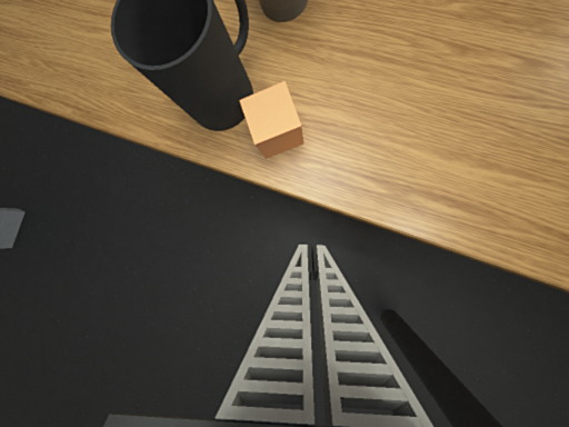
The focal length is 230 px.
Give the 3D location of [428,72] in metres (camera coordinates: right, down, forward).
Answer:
(0.156, -0.152, 0.245)

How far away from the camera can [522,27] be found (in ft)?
0.769

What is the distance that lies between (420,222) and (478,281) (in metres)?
1.178

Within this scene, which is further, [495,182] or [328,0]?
[328,0]

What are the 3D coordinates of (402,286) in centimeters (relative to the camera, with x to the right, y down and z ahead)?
(58.3, 35.8, 111.5)

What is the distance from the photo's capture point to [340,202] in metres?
0.250

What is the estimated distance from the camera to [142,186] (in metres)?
1.347

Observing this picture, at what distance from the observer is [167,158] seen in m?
1.335

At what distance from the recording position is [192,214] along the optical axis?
4.239 feet

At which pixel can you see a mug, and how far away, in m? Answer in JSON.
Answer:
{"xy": [198, 72], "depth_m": 0.181}

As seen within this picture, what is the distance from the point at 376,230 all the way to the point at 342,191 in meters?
0.988

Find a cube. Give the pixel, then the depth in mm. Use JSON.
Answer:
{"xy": [272, 120], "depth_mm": 217}

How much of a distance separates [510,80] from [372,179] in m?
0.170

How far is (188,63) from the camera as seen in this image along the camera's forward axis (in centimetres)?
16.9

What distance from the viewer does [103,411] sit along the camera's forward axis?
130.0 centimetres

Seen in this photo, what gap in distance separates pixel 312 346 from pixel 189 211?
98.4cm

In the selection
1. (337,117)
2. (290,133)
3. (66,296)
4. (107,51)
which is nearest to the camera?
(290,133)

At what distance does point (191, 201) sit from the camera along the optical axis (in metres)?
1.297
